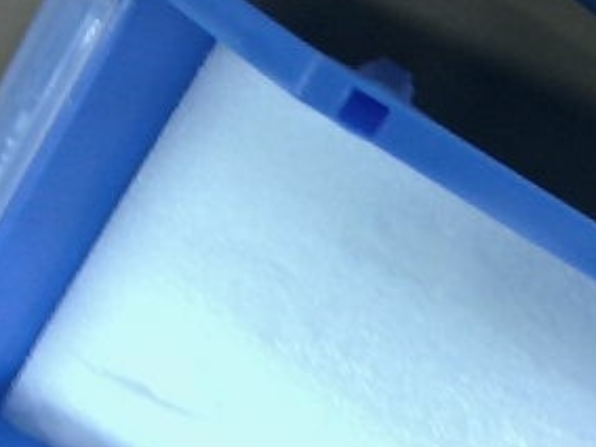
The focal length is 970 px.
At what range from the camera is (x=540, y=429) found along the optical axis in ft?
1.136

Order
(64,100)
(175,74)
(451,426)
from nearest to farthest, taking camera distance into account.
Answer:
(64,100) → (175,74) → (451,426)

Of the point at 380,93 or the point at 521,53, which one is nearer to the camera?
the point at 380,93

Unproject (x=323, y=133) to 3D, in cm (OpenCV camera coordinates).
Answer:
(0.9, -3.1, 33.4)

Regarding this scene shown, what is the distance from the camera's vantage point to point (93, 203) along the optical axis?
1.113ft

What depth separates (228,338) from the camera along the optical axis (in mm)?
353

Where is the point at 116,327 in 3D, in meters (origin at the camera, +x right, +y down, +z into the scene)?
(-0.065, 0.037, 0.357)

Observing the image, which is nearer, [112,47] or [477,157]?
[477,157]

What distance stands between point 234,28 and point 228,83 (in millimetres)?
102

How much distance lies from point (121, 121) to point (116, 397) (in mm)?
105

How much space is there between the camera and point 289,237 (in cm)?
34.3

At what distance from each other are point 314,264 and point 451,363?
0.197 ft

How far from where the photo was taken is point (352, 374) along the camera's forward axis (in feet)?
1.148

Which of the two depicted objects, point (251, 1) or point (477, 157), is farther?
point (251, 1)

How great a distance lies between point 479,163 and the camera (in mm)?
223

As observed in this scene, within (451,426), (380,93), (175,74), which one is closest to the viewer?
(380,93)

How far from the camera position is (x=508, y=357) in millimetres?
342

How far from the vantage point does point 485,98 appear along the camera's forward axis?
0.350 m

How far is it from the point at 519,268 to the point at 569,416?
0.188ft

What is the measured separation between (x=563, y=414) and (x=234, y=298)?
4.88 inches

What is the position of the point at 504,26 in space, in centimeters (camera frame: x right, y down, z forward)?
(7.4, -7.1, 34.4)

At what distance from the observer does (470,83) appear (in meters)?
0.350

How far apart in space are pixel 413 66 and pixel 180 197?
0.315ft
